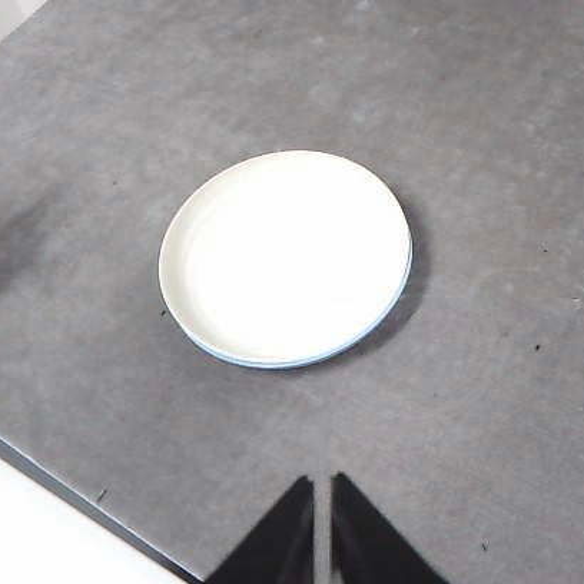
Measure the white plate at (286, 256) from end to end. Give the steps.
Physical size ≈ 19.8 cm
Opposite edges: (173, 315), (396, 203)
Apparent size = √((396 - 173)² + (315 - 203)²) = 250 px
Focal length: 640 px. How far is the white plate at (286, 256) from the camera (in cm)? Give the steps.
Distance = focal length · physical size / apparent size = 640 · 19.8 / 250 = 50.7 cm
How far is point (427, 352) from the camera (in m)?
0.475
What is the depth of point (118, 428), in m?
0.493
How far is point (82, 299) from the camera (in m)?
0.567
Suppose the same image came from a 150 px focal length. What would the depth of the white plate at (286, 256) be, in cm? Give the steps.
Distance = focal length · physical size / apparent size = 150 · 19.8 / 250 = 11.9 cm
